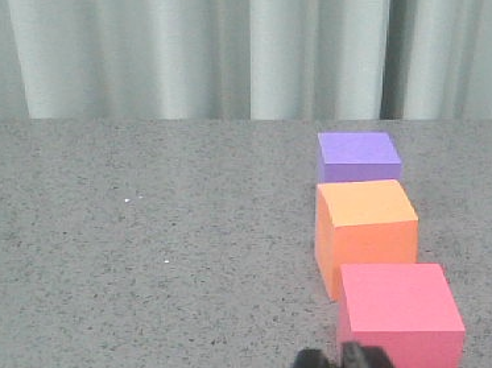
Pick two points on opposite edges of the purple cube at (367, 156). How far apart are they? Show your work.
True span ~ 6.2 cm
Edges: (319, 156), (399, 156)
Apparent span = 399 - 319 = 80 px
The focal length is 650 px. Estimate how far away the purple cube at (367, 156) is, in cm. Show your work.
Depth = focal length * true span / apparent span = 650 * 6.2 / 80 = 50.4 cm
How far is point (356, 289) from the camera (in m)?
0.358
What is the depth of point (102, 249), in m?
0.484
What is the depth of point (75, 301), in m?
0.432
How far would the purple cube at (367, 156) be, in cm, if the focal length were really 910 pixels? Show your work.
Depth = focal length * true span / apparent span = 910 * 6.2 / 80 = 70.5 cm
